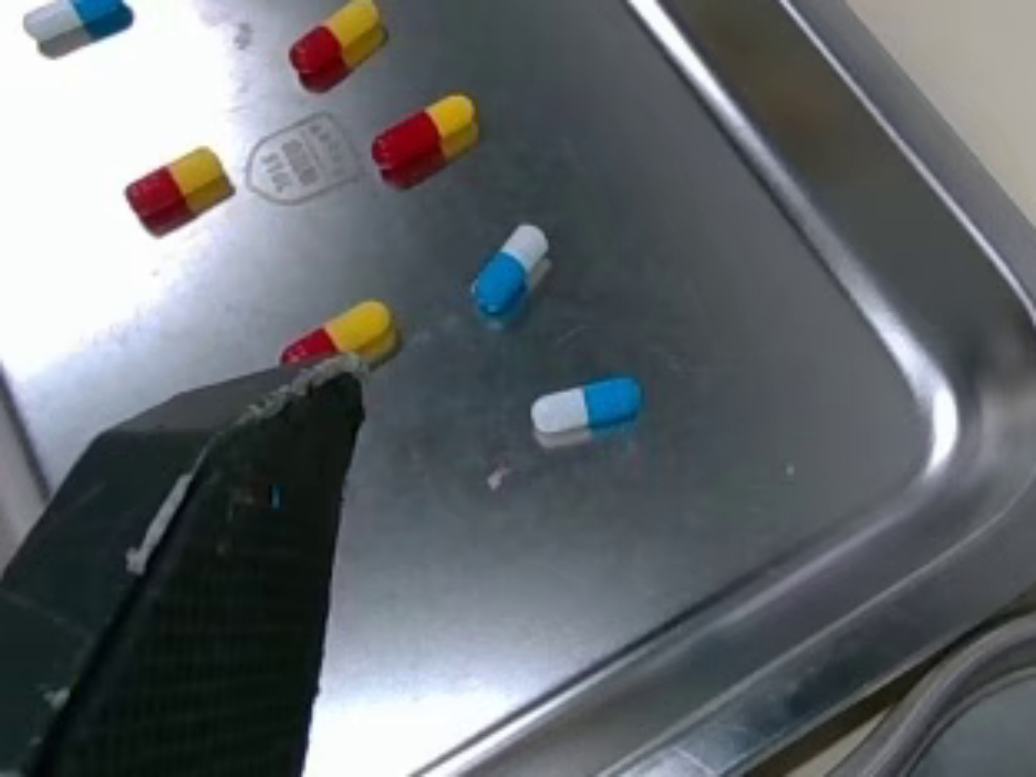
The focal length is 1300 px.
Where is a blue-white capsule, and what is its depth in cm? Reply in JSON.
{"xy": [503, 283], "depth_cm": 25.8}
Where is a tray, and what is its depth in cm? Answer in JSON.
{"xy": [576, 632], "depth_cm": 23.0}
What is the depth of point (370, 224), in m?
0.270
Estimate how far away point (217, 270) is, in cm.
26.2
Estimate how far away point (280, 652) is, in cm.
8.3
